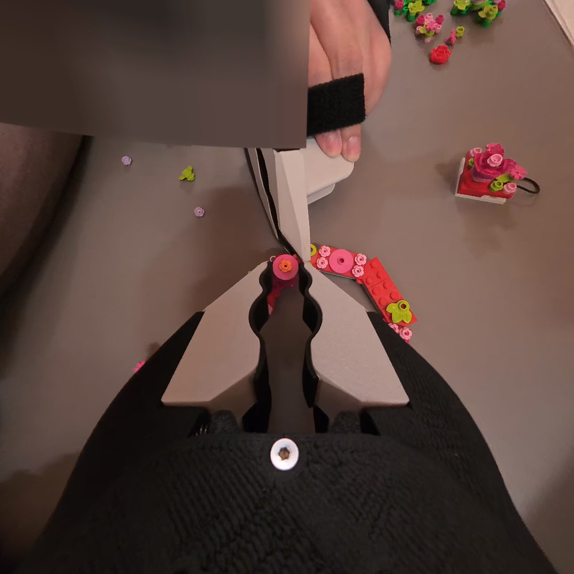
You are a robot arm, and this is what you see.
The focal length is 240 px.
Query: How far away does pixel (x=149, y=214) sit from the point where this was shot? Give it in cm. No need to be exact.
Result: Somewhere near 21 cm.
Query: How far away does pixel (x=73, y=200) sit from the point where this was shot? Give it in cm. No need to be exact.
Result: Somewhere near 22 cm.
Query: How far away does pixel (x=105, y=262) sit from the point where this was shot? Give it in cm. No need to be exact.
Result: Somewhere near 20 cm.
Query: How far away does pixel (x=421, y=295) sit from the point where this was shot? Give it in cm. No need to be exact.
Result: Somewhere near 17 cm.
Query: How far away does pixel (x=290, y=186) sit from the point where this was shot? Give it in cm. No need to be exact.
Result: Somewhere near 14 cm.
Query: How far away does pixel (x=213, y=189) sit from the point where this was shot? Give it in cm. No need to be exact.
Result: Somewhere near 21 cm.
